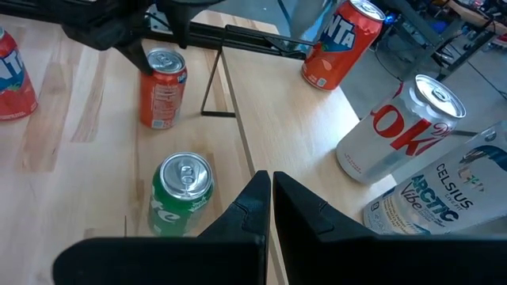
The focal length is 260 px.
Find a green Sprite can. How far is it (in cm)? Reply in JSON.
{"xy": [182, 184], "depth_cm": 25.3}
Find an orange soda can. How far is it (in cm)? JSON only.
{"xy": [18, 98], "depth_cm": 33.3}
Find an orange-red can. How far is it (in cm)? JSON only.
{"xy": [351, 32], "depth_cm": 32.3}
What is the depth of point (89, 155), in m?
0.36
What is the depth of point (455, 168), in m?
0.19
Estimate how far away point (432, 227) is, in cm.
21.0
